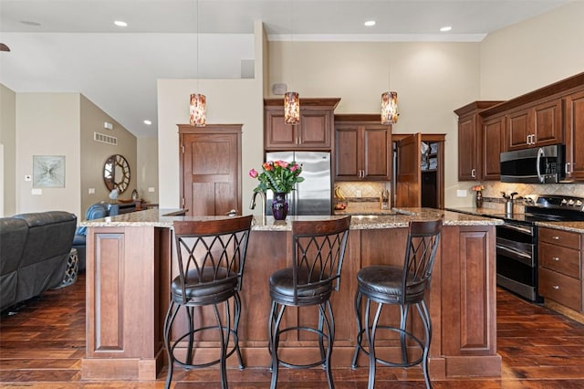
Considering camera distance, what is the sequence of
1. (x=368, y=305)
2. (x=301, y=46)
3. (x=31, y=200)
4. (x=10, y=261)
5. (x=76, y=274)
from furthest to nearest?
(x=31, y=200)
(x=301, y=46)
(x=76, y=274)
(x=10, y=261)
(x=368, y=305)

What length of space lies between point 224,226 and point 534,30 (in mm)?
5088

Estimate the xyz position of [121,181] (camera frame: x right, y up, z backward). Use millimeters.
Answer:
(-4579, 356, -7859)

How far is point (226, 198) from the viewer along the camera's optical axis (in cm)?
423

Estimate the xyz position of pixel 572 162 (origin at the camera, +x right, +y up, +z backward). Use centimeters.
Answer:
(303, 35, -316)

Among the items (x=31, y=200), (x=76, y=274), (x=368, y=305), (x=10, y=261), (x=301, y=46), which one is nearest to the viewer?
(x=368, y=305)

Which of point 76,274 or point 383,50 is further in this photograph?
point 383,50

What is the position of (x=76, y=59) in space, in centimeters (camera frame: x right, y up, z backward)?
(-402, 251, -544)

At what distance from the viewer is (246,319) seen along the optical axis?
2.14m

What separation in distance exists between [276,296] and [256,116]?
3028mm

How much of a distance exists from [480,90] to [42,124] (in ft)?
28.6

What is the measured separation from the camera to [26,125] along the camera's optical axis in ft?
20.8

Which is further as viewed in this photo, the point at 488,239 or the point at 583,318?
the point at 583,318

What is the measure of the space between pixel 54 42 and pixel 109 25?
1.44m

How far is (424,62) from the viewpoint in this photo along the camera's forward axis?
4.90 metres

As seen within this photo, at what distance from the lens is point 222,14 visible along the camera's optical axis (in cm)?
409

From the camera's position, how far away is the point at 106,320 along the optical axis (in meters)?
2.01

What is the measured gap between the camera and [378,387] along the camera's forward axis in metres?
1.92

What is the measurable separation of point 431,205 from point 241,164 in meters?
3.47

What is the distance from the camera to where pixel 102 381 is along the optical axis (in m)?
1.98

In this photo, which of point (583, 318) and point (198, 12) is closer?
point (583, 318)

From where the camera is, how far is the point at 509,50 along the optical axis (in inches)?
174

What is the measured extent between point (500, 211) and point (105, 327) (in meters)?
5.20
